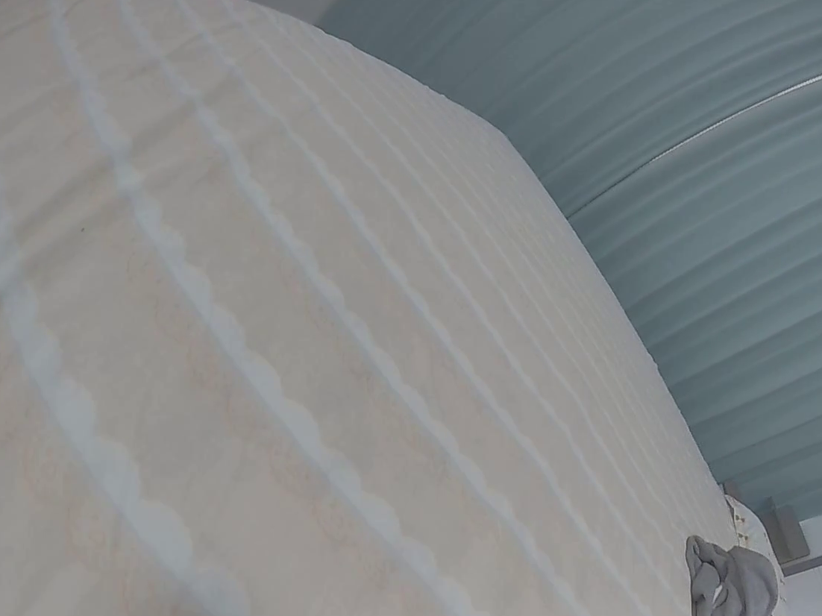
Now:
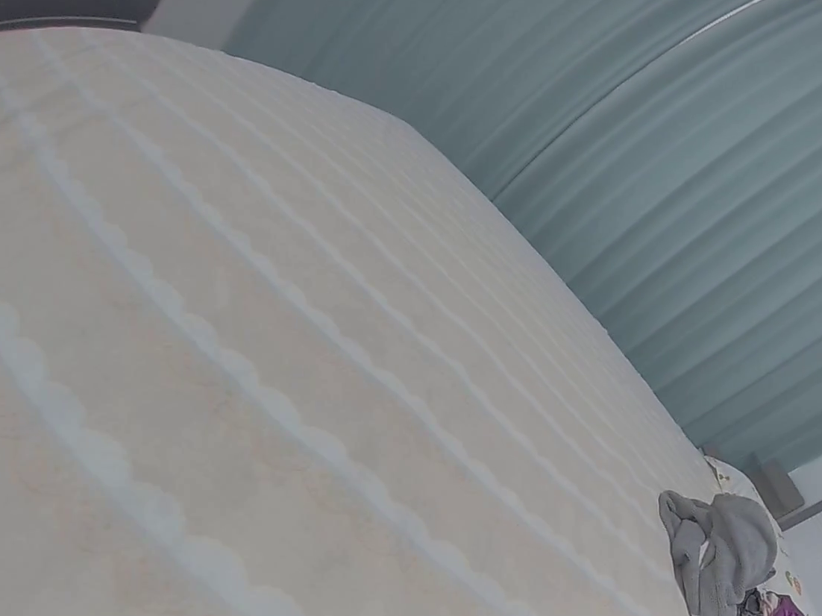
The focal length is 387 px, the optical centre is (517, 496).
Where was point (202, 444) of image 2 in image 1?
[435, 505]
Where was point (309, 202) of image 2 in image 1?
[455, 258]
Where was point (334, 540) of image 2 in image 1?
[508, 576]
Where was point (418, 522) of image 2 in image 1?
[548, 563]
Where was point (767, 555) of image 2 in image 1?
[768, 604]
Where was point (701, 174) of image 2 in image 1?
[766, 230]
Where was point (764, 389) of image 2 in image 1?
[789, 441]
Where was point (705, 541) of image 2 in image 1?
[719, 585]
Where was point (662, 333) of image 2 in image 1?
[702, 375]
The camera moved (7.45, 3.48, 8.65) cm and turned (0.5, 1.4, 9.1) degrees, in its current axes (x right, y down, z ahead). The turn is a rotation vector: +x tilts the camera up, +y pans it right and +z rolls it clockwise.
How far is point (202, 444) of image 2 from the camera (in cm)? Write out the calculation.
Match in image 1: (435, 505)
Lens distortion: too large to triangulate
Depth by eye ≈ 12.6 cm
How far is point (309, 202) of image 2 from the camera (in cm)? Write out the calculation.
Match in image 1: (455, 258)
Lens distortion: too large to triangulate
Depth by eye ≈ 26.1 cm
